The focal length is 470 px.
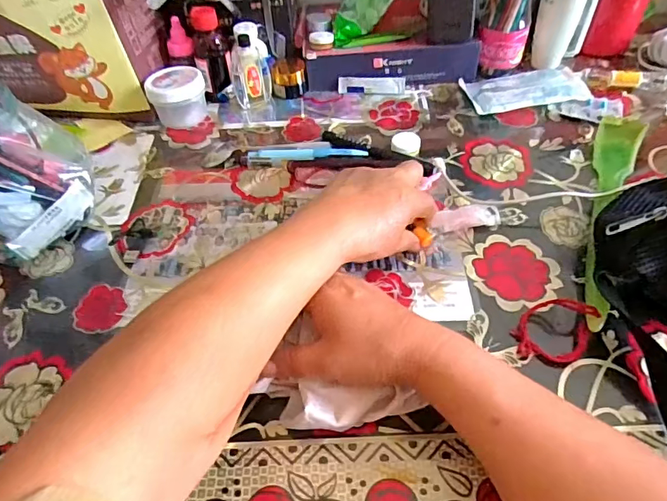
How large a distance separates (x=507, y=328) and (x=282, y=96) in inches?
15.72

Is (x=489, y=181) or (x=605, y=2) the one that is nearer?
(x=489, y=181)

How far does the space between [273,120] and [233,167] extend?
10.1 centimetres

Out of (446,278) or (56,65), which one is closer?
(446,278)

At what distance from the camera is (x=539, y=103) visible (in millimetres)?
554

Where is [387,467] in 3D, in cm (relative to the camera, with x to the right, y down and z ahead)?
(3.6, 14.2, 30.9)

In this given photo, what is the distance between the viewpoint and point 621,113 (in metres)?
0.545

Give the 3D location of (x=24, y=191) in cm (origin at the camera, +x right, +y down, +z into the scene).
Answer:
(-27.3, -5.2, 41.2)

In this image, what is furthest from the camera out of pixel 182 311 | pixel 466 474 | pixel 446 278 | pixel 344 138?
pixel 344 138

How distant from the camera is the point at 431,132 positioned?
1.775ft

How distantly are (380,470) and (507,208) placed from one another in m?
0.274

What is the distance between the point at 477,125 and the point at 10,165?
47.0 centimetres

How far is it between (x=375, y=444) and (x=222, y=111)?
445mm

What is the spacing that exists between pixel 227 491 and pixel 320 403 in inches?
3.22

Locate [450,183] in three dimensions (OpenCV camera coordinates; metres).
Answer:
(0.118, -0.068, 0.480)

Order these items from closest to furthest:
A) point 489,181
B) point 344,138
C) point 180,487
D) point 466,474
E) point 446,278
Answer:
point 180,487 → point 466,474 → point 446,278 → point 489,181 → point 344,138

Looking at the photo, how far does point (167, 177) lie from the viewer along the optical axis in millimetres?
515

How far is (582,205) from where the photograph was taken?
45.6 centimetres

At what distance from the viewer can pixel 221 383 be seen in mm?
234

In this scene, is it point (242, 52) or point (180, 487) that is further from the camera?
point (242, 52)

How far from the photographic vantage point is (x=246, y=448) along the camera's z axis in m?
0.322

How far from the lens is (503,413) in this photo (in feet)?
0.866

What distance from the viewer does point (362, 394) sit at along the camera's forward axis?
32.2 cm
